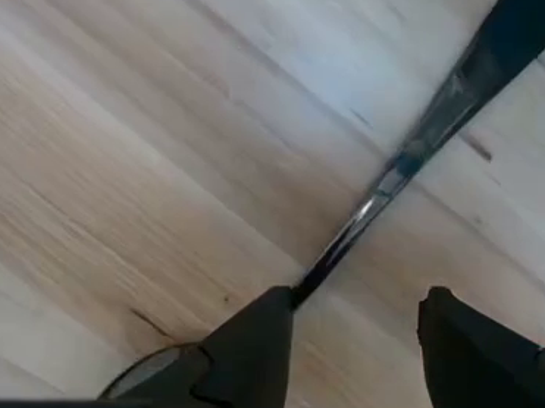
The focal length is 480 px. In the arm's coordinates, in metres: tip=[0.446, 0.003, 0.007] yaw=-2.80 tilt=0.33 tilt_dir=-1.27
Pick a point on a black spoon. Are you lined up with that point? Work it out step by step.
Black spoon: at (429, 115)
Where the gripper would land: (349, 299)
Offset right in the image ≈ 0.020 m
Offset up in the image ≈ 0.046 m
Image right, in the arm's axes = (cos(yaw), sin(yaw)) = (cos(-2.80), sin(-2.80)) = (-0.942, -0.335)
Image up, in the arm's axes = (-sin(yaw), cos(yaw)) = (0.335, -0.942)
Move = offset right * image right + offset up * image up = 0.020 * (-0.942, -0.335) + 0.046 * (0.335, -0.942) = (-0.003, -0.050) m
Goal = tip + move = (0.446, 0.003) + (-0.003, -0.050) = (0.443, -0.047) m
Length of the move = sqrt((-0.003)^2 + (-0.050)^2) = 0.050 m
Lined up (within 0.02 m)? 0.050 >= 0.02, so no
